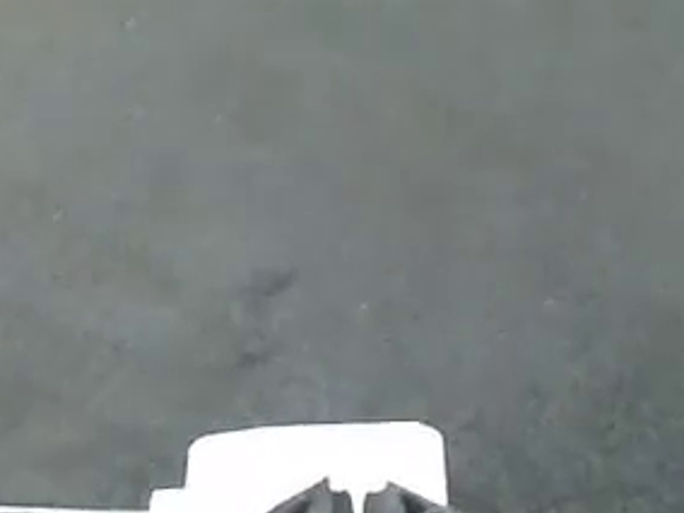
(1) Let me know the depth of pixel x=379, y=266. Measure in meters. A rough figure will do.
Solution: 0.29 m.
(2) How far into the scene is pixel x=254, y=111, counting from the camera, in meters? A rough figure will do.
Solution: 0.34 m.
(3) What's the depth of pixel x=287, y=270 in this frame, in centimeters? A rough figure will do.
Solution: 29 cm.
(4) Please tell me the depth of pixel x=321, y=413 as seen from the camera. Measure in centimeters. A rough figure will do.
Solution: 26 cm.
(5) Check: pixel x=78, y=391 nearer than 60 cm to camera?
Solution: Yes.
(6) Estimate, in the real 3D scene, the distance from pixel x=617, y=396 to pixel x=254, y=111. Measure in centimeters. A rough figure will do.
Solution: 14 cm.
